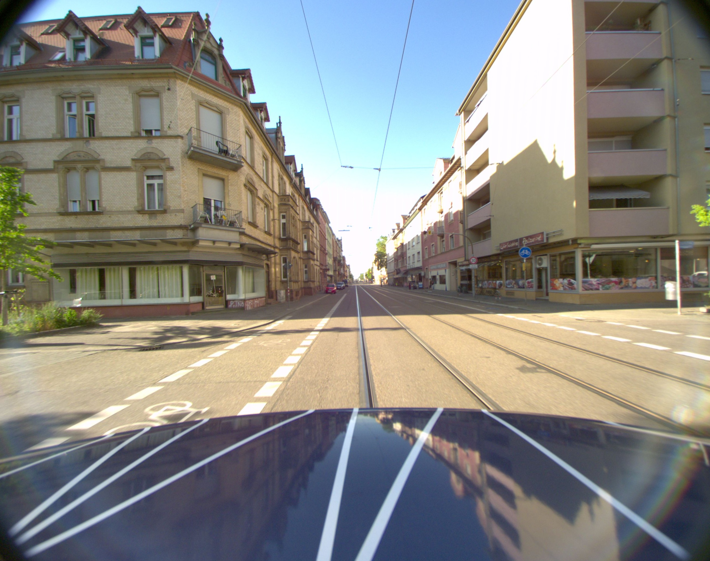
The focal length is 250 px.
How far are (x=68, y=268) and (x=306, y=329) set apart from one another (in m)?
13.2

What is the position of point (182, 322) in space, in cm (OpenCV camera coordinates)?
(-786, 177, 1129)

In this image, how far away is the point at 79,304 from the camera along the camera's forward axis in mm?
12732

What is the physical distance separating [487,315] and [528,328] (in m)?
3.07

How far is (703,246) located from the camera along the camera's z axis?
12.4 metres

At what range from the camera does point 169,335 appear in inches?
337

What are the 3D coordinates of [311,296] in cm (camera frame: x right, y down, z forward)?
(-534, 153, 2969)

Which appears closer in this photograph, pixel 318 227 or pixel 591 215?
pixel 591 215

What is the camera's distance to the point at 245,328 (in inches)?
384

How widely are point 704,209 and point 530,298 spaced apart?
7.98 meters

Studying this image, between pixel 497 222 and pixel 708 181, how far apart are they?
9028mm

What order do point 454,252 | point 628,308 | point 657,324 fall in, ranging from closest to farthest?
point 657,324, point 628,308, point 454,252

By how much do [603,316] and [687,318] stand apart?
7.62ft

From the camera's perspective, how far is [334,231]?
79.6 m

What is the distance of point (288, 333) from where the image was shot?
28.0 ft

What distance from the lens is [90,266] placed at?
12503 millimetres

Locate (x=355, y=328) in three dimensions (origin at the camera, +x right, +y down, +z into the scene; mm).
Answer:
(-17, 1618, 9011)

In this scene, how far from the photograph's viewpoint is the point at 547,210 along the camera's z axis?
1342 centimetres

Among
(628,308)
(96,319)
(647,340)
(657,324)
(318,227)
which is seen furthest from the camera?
(318,227)

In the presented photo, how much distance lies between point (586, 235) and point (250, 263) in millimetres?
17804

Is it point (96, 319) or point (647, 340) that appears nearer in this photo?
point (647, 340)

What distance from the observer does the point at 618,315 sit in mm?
10010

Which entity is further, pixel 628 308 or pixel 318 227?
pixel 318 227
